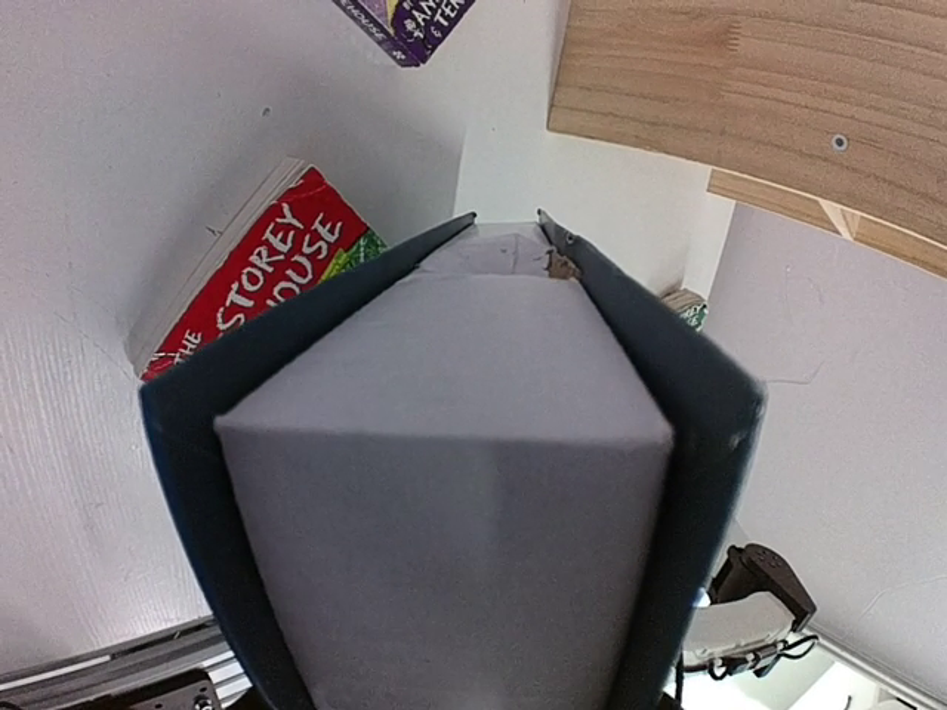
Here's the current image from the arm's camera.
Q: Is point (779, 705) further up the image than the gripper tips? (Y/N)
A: N.
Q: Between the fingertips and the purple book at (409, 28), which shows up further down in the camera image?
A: In the camera image, the fingertips appear further down.
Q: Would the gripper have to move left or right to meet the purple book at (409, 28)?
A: Looks like left.
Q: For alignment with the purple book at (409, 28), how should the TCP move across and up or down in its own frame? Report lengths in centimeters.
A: Move 2.7cm to the left and 13.8cm up.
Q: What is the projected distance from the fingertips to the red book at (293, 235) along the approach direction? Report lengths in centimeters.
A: 16.6cm or so.
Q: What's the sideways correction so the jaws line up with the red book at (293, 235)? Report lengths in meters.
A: 0.080m to the left.
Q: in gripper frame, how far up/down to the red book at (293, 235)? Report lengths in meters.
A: Move the gripper 0.037m up.
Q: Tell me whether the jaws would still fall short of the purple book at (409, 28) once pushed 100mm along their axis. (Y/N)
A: Y
